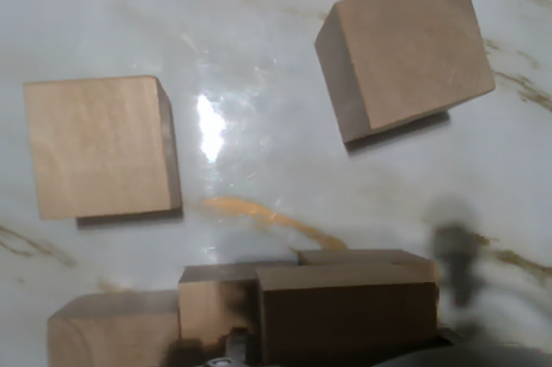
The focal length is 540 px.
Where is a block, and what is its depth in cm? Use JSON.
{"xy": [101, 130], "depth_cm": 23.8}
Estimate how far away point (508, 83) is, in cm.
30.3
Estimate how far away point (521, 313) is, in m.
0.310
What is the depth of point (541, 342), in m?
0.312
